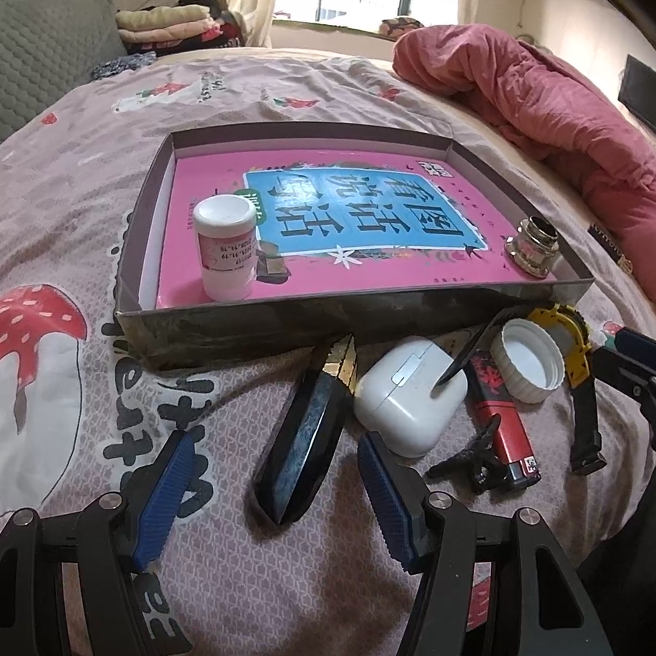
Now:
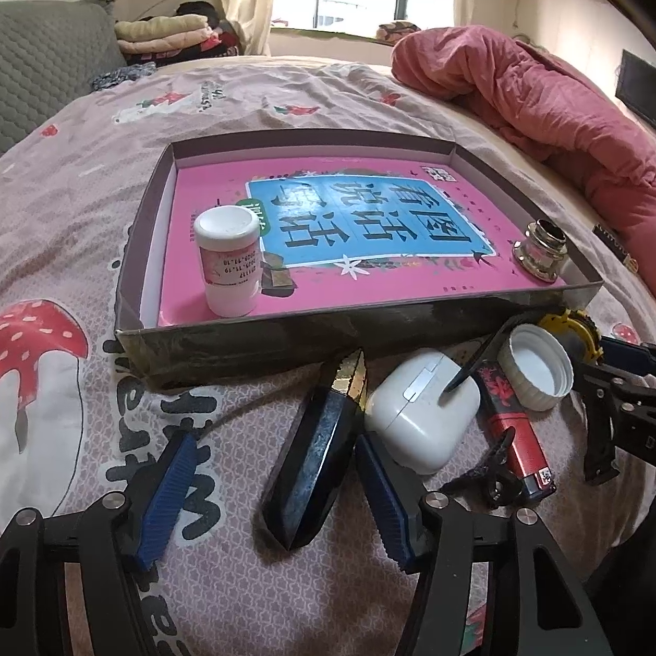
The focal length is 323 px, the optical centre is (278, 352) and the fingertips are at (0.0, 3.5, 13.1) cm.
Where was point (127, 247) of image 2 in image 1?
[127, 234]
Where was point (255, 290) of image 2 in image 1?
[250, 276]
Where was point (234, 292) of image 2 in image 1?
[230, 277]
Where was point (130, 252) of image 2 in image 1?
[129, 238]
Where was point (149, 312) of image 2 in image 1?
[148, 295]
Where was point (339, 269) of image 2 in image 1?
[333, 258]
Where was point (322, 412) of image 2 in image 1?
[312, 393]
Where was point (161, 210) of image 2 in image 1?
[161, 198]
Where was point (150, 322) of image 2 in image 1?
[148, 305]
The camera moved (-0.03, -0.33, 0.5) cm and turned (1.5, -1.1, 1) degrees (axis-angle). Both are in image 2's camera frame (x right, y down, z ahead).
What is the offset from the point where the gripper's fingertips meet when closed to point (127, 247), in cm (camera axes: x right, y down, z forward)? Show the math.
Match in image 1: (127, 234)
Lens distortion: too large to triangulate
Estimated depth ≈ 13.8 cm
Right of the camera ≈ -7.3 cm
Down from the camera ≈ -5.1 cm
From the fingertips = (right, down, depth) - fingertips = (-7.3, -5.1, 13.8) - (0.0, 3.5, 13.1) = (-7.3, -8.6, 0.7) cm
Between the fingers? no
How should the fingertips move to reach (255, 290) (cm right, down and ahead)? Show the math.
Match in image 1: (250, 276)
Lens distortion: small
Corrected for the turn = (250, 276) rotated by (-1.5, 1.1, -1) degrees = (255, 285)
Shift in y = 285 - 290 = -5 px, too small to triangulate
Estimated depth ≈ 14.5 cm
Right of the camera = (x - centre x) × depth / focal length = (255 - 278) × 14.5 / 323 = -1.0 cm
Down from the camera = (y - centre y) × depth / focal length = (290 - 352) × 14.5 / 323 = -2.8 cm
From the fingertips = (right, down, depth) - fingertips = (-1.0, -2.8, 14.5) - (0.0, 3.5, 13.1) = (-1.0, -6.3, 1.4) cm
Between the fingers? no
